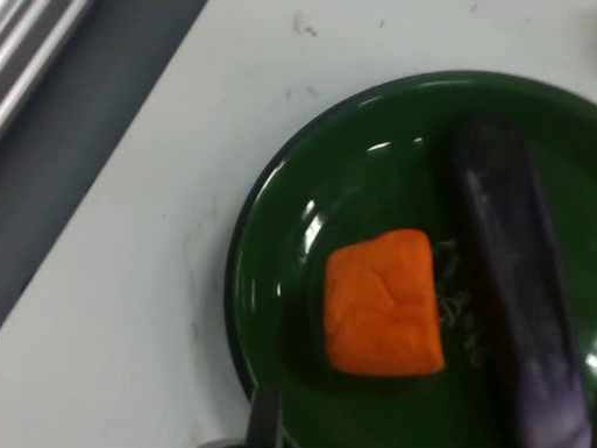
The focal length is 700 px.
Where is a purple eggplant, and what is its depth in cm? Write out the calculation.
Pixel: (506, 218)
Edges: (489, 326), (568, 311)
Apparent size = √((568 − 489)² + (326 − 311)²) = 80 px
Real size ≈ 3.2 cm
Depth = focal length × real size ÷ apparent size = 700 × 3.2 ÷ 80 = 28.0 cm
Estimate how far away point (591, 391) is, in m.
0.314
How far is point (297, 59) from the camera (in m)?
0.384
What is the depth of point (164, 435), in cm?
32.5
